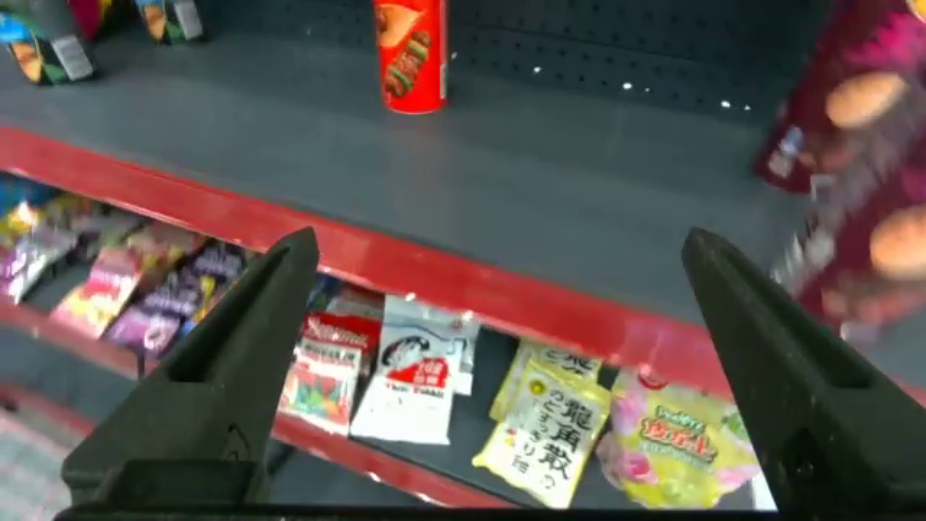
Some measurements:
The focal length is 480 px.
point-to-point distance the yellow bag at (536, 453)–the red can at (400, 23) (mm):
539
the yellow bag at (536, 453) width (mm):
124
the yellow bag at (536, 453) length estimate (mm):
182
which farther the red can at (400, 23) or the yellow bag at (536, 453):
yellow bag
